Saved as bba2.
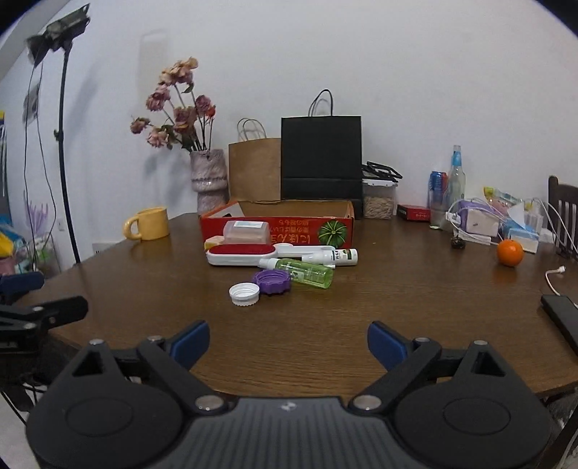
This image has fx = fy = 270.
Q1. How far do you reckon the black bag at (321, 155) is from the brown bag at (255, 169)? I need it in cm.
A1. 24.0 centimetres

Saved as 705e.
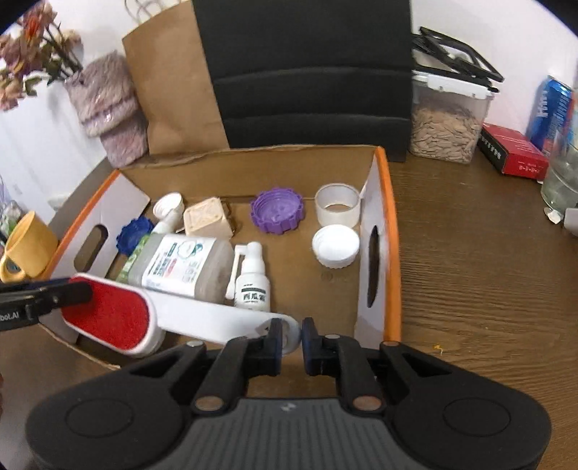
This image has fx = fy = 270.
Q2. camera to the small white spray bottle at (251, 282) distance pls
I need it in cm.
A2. 20.9 centimetres

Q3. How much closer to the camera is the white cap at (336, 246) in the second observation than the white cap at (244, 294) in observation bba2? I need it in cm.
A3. 12.2 centimetres

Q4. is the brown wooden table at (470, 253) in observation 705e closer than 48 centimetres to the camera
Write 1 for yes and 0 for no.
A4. 1

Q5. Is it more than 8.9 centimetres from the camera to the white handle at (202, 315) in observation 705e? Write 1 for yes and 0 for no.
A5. 1

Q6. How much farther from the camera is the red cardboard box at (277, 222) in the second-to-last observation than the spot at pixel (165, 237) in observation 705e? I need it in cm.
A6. 30.0 centimetres

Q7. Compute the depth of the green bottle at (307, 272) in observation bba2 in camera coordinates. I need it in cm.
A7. 39.5 centimetres

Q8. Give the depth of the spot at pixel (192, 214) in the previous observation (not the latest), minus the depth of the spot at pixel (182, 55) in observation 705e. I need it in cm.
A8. 67.6 centimetres

